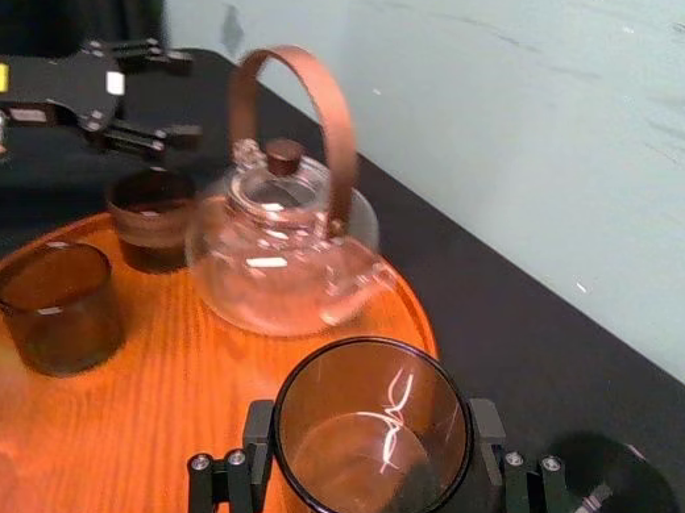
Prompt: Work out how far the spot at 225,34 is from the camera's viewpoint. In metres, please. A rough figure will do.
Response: 0.83 metres

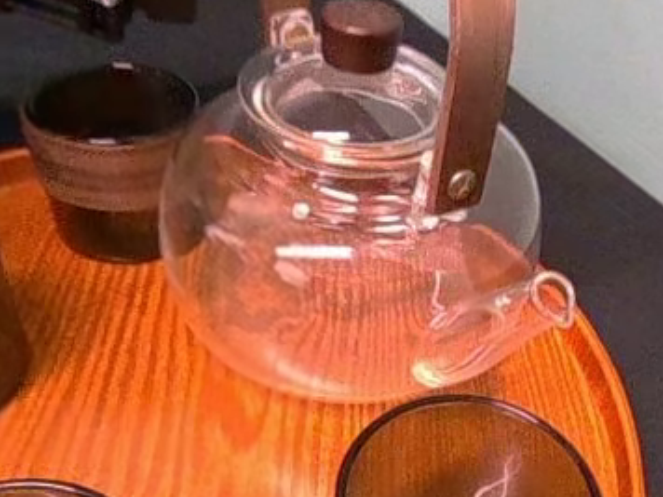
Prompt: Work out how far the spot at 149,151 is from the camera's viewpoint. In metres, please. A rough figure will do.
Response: 0.30 metres

